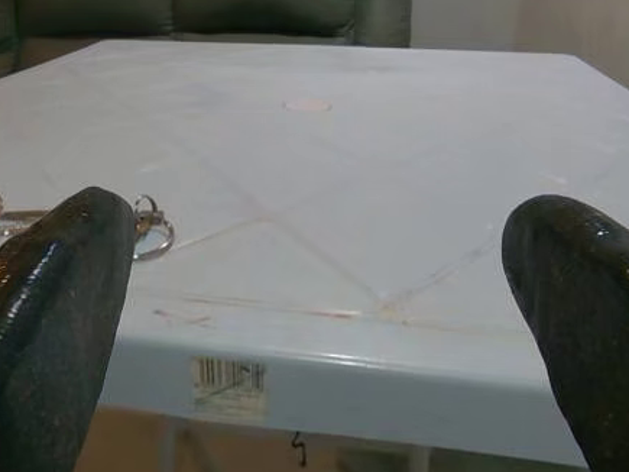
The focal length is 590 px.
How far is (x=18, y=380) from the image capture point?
60 millimetres

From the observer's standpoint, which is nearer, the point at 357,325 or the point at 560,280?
the point at 560,280

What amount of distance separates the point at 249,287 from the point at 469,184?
0.20m

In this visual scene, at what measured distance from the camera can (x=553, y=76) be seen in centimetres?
76.6

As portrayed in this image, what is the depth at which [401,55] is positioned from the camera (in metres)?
0.87

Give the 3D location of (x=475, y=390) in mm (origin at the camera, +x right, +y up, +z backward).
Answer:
(61, -59, -238)

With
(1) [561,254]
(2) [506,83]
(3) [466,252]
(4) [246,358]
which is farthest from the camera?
(2) [506,83]

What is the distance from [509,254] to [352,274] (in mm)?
199

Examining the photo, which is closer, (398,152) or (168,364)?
(168,364)

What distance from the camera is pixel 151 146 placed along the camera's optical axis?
18.51 inches

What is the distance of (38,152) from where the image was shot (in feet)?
1.45

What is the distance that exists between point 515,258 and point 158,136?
1.429 ft

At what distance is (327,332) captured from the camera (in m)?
0.26

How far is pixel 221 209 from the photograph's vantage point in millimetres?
367

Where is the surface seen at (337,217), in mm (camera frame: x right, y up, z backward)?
(13, 12, -361)

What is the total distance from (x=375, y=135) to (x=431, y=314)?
278 millimetres

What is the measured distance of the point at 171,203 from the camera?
0.37 meters

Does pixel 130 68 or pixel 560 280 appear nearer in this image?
pixel 560 280

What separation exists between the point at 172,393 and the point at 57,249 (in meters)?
0.20

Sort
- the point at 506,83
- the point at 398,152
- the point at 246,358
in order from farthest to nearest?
the point at 506,83 → the point at 398,152 → the point at 246,358

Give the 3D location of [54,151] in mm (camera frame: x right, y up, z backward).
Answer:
(-206, 67, -448)

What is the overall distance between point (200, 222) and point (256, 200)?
0.05 m

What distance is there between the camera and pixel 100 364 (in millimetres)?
83
